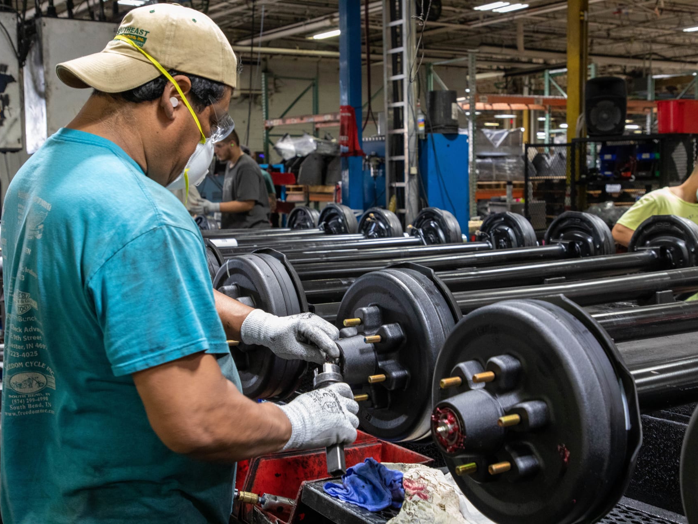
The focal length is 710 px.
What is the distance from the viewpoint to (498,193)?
39.3 ft

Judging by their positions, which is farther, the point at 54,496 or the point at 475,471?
the point at 475,471

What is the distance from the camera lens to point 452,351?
174 cm

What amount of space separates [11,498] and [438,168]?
7169 millimetres

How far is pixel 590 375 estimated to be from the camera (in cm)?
144

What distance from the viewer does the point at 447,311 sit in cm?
210

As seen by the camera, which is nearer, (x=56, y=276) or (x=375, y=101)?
(x=56, y=276)

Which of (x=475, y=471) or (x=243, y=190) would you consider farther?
(x=243, y=190)

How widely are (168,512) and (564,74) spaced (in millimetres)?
19415

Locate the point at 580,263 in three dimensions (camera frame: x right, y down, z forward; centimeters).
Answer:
(124, 1, 380)

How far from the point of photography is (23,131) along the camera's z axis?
5.05 m

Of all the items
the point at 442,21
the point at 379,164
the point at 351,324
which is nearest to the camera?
the point at 351,324

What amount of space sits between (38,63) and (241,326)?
3578 millimetres

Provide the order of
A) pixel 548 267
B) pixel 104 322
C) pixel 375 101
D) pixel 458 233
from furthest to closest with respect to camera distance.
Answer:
pixel 375 101, pixel 458 233, pixel 548 267, pixel 104 322

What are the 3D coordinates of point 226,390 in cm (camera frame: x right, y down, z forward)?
(-21, 22, 123)

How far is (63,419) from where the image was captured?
1300 millimetres

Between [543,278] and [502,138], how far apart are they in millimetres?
8681

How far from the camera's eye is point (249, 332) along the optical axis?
6.68 ft

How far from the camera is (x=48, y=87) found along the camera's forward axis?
4.71 meters

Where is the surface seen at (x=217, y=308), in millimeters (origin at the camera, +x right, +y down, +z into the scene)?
(-388, 136, 2113)

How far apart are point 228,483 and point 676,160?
27.0 feet

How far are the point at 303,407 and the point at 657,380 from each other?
944 millimetres

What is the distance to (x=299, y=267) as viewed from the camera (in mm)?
3741
